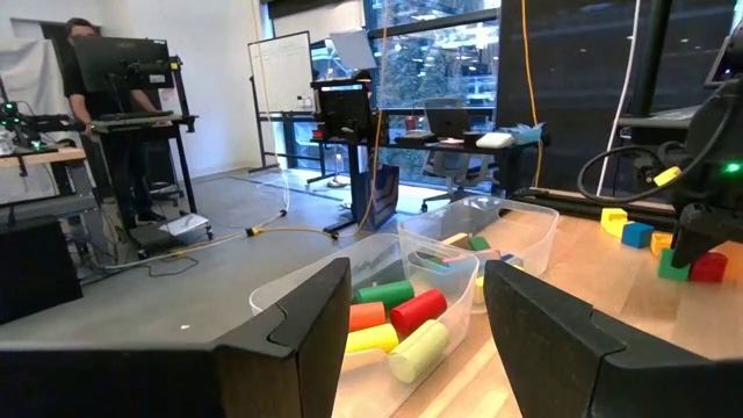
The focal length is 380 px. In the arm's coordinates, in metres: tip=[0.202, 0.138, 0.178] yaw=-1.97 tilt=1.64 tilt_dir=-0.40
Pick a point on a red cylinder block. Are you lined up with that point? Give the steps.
Red cylinder block: pixel (424, 308)
Spot straight below the gripper: below the picture
Offset right in the picture: about 0.031 m
Offset up in the picture: about 0.244 m
Picture right, in the arm's axes = (cos(yaw), sin(yaw)) = (cos(-1.97), sin(-1.97)) = (-0.389, -0.921)
Picture up, in the arm's axes = (-sin(yaw), cos(yaw)) = (0.921, -0.389)
Move = offset right * picture right + offset up * picture up = 0.031 * (-0.389, -0.921) + 0.244 * (0.921, -0.389) = (0.213, -0.123) m
Goal = tip + move = (0.202, 0.138) + (0.213, -0.123) = (0.415, 0.015) m
Length of the move = sqrt(0.213^2 + (-0.123)^2) = 0.246 m
Lined up (within 0.02 m)? 0.246 >= 0.02, so no
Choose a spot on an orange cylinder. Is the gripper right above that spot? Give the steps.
Orange cylinder: pixel (367, 312)
Spot straight below the gripper: below the picture
Offset right in the picture: about -0.027 m
Offset up in the picture: about 0.236 m
Picture right, in the arm's axes = (cos(yaw), sin(yaw)) = (cos(-1.97), sin(-1.97)) = (-0.389, -0.921)
Picture up, in the arm's axes = (-sin(yaw), cos(yaw)) = (0.921, -0.389)
Move = offset right * picture right + offset up * picture up = -0.027 * (-0.389, -0.921) + 0.236 * (0.921, -0.389) = (0.228, -0.067) m
Goal = tip + move = (0.202, 0.138) + (0.228, -0.067) = (0.430, 0.071) m
Length of the move = sqrt(0.228^2 + (-0.067)^2) = 0.238 m
Lined up (within 0.02 m)? 0.238 >= 0.02, so no
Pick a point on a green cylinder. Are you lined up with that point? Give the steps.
Green cylinder: pixel (392, 294)
Spot straight below the gripper: below the picture
Offset right in the picture: about 0.001 m
Offset up in the picture: about 0.268 m
Picture right, in the arm's axes = (cos(yaw), sin(yaw)) = (cos(-1.97), sin(-1.97)) = (-0.389, -0.921)
Picture up, in the arm's axes = (-sin(yaw), cos(yaw)) = (0.921, -0.389)
Move = offset right * picture right + offset up * picture up = 0.001 * (-0.389, -0.921) + 0.268 * (0.921, -0.389) = (0.246, -0.105) m
Goal = tip + move = (0.202, 0.138) + (0.246, -0.105) = (0.448, 0.033) m
Length of the move = sqrt(0.246^2 + (-0.105)^2) = 0.267 m
Lined up (within 0.02 m)? 0.267 >= 0.02, so no
